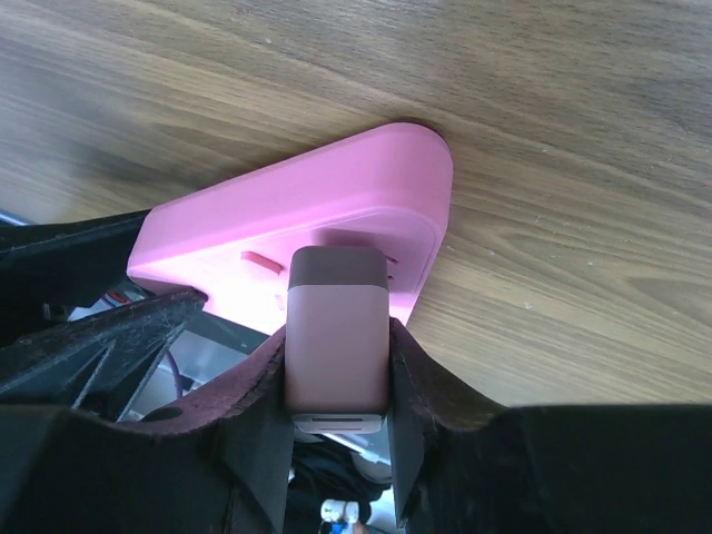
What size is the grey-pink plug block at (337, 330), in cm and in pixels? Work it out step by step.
Physical size ≈ 5.0 cm
Edges: (335, 431), (340, 247)
Apparent size = √((340 - 335)² + (431 - 247)²) = 184 px
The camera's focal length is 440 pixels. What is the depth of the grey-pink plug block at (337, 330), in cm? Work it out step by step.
Depth = focal length × physical size / apparent size = 440 × 5.0 / 184 = 12.0 cm
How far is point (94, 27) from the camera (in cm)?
14.1
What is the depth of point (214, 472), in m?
0.065
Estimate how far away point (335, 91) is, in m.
0.128
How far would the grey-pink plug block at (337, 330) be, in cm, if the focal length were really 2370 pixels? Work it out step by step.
Depth = focal length × physical size / apparent size = 2370 × 5.0 / 184 = 64.4 cm
